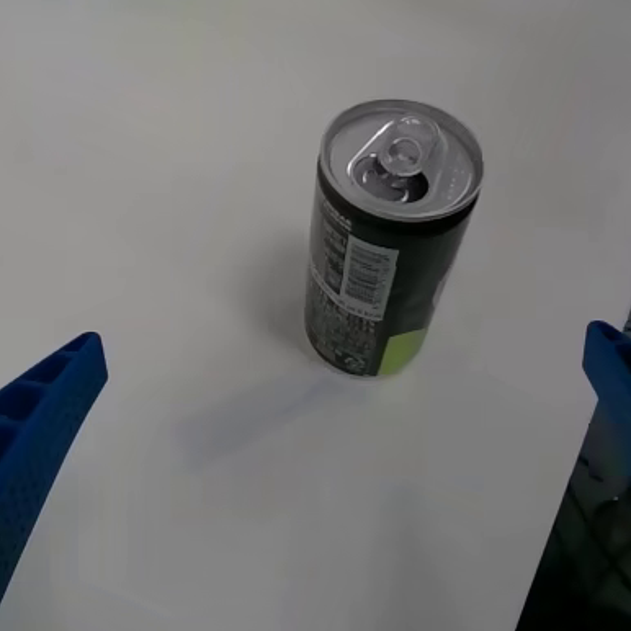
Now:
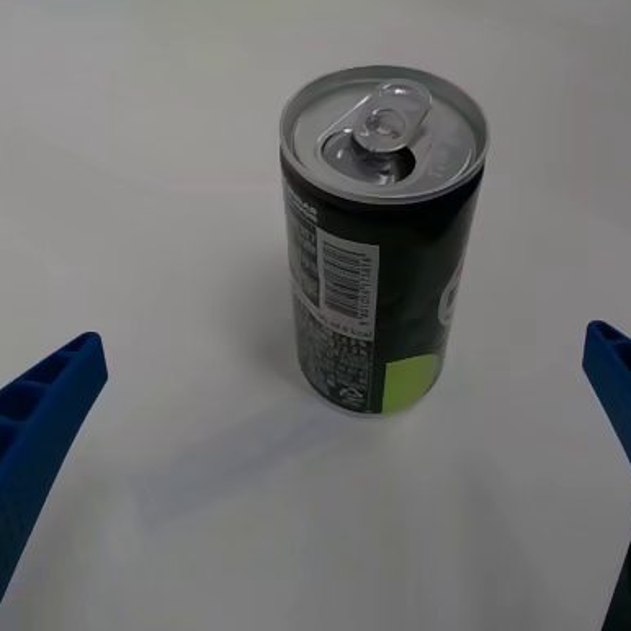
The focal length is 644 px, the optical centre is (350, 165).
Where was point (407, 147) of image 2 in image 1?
[422, 173]
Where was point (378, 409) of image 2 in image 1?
[375, 373]
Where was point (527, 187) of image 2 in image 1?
[493, 184]
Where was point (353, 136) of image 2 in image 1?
[378, 160]
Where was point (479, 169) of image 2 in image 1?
[477, 193]
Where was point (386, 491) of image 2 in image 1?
[382, 438]
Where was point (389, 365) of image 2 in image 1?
[391, 339]
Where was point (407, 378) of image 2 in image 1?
[402, 348]
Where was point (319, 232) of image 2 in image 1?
[351, 238]
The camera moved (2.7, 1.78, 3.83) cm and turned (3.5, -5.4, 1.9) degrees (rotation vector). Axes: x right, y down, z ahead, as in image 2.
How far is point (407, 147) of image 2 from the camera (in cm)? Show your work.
In image 1: (422, 173)
Lens distortion: small
Without the rotation = (422, 173) rotated by (-3.5, 5.4, -1.9) degrees = (485, 209)
Disparity in x = 485 - 407 = 78 px
Pixels from centre = 485 - 350 = 135 px
Depth = (focal length * move right - pixels from centre * move ahead) / disparity = (644 * 2.7 - 135 * 3.83) / 78 = (1738.8 - 517.05) / 78 = 1221.75 / 78 = 15.7 cm
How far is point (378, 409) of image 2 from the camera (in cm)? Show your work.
In image 1: (375, 373)
Lens distortion: small
Without the rotation = (375, 373) rotated by (-3.5, 5.4, -1.9) degrees = (445, 417)
Disparity in x = 445 - 378 = 67 px
Pixels from centre = 445 - 350 = 95 px
Depth = (focal length * move right - pixels from centre * move ahead) / disparity = (644 * 2.7 - 95 * 3.83) / 67 = (1738.8 - 363.85) / 67 = 1374.95 / 67 = 20.5 cm
